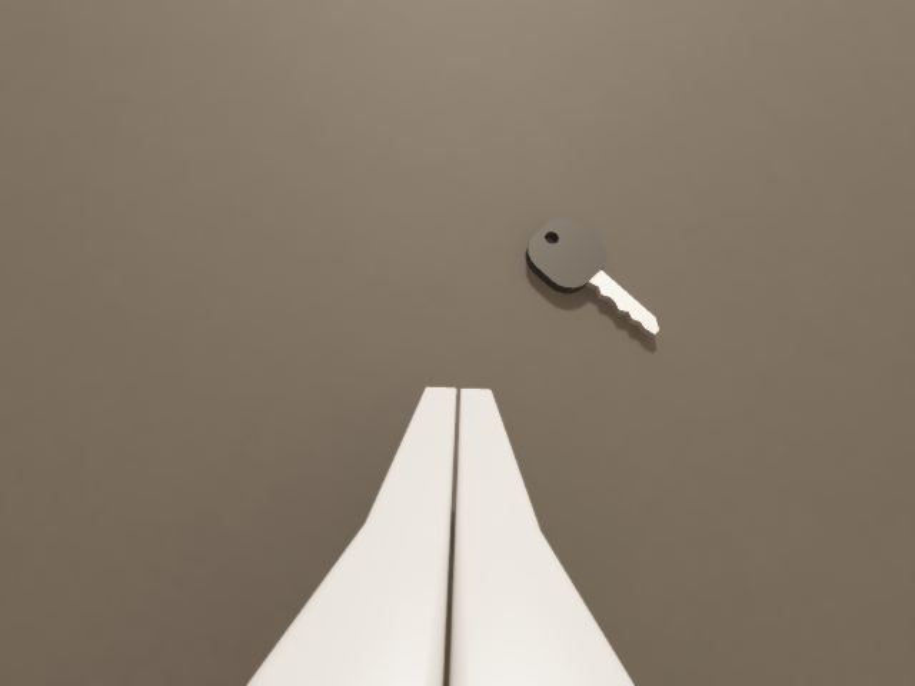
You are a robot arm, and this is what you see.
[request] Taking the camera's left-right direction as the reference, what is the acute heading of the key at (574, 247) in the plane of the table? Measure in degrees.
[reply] Approximately 45 degrees
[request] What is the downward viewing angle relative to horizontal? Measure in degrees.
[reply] Approximately 68 degrees
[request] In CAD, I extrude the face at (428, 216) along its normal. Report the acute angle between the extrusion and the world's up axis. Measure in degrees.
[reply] Approximately 0 degrees
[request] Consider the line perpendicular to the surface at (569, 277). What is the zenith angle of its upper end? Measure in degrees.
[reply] Approximately 0 degrees
